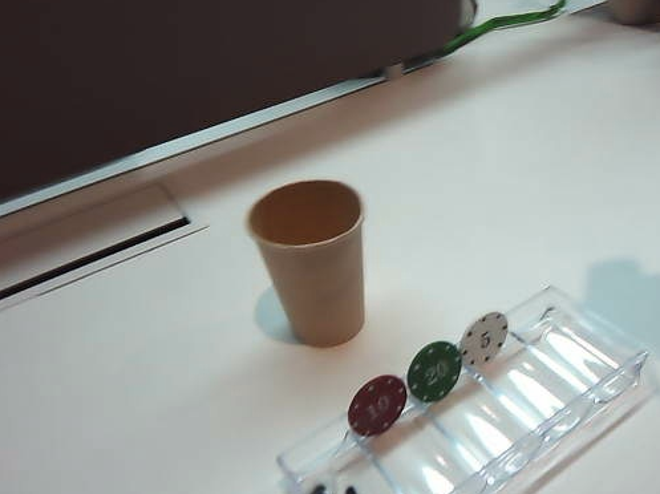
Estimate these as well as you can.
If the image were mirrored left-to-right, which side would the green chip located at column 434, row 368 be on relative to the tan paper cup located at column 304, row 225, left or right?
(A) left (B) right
(A) left
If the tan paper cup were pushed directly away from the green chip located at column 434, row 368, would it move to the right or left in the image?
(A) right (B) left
(B) left
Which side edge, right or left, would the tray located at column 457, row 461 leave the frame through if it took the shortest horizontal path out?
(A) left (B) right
(B) right
